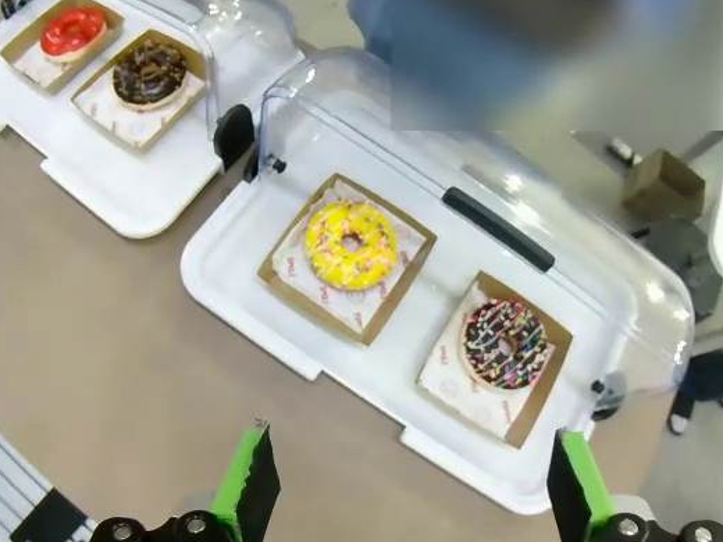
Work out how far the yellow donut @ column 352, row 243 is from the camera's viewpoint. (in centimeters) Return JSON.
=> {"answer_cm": 52.2}
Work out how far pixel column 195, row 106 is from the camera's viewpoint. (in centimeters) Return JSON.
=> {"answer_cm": 55.3}
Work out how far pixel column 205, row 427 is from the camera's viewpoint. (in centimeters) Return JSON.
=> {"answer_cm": 45.0}
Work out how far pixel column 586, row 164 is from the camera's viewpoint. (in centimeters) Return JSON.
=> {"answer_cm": 180.5}
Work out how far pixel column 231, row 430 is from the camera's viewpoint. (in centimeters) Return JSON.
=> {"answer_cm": 45.4}
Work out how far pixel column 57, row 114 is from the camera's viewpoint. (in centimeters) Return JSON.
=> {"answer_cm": 52.2}
